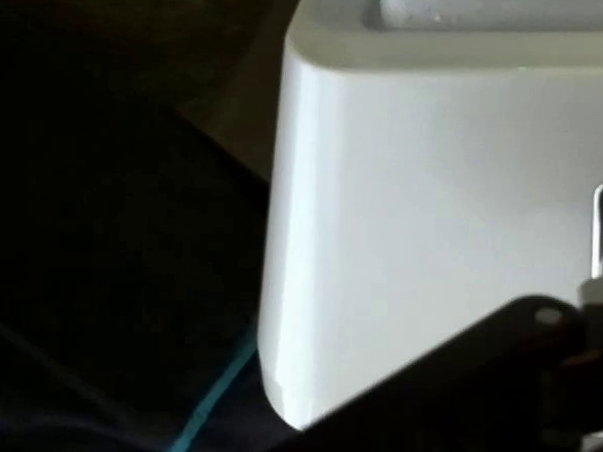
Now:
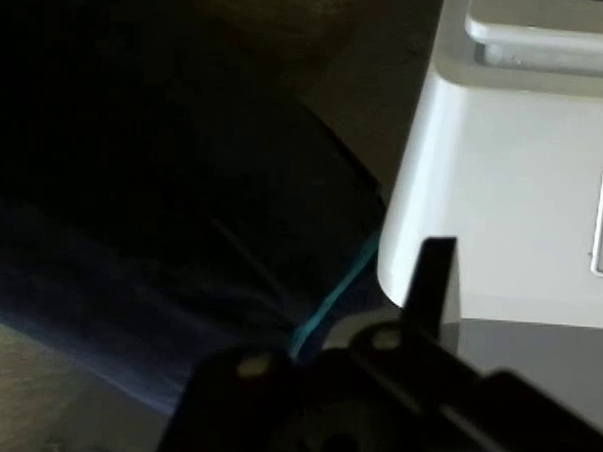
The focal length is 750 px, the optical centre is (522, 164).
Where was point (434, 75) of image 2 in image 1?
[294, 56]
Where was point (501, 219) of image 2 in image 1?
[432, 285]
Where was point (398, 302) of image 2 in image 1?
[289, 421]
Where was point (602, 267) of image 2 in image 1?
out of view
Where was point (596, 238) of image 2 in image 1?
hidden
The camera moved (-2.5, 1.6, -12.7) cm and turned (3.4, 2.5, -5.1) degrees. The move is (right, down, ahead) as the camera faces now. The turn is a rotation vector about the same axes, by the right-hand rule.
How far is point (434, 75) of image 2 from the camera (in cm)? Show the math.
Same point in image 1: (294, 56)
Lens distortion: small
With the camera's turn undone = (294, 56) rotated by (-3.4, -2.5, 5.1) degrees = (268, 78)
Disparity in x = 268 - 434 = -166 px
Pixels from centre = 268 - 522 = -254 px
Depth = (focal length · move right - pixels from centre · move ahead) / disparity = (750 · (-2.5) - (-254) · (-12.7)) / (-166) = (-1875 - 3225.8) / (-166) = -5100.8 / (-166) = 30.7 cm
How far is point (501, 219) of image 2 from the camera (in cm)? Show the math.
Same point in image 1: (432, 285)
Lens distortion: small
With the camera's turn undone = (432, 285) rotated by (-3.4, -2.5, 5.1) degrees = (385, 322)
Disparity in x = 385 - 501 = -116 px
Pixels from centre = 385 - 522 = -137 px
Depth = (focal length · move right - pixels from centre · move ahead) / disparity = (750 · (-2.5) - (-137) · (-12.7)) / (-116) = (-1875 - 1739.9) / (-116) = -3614.9 / (-116) = 31.2 cm
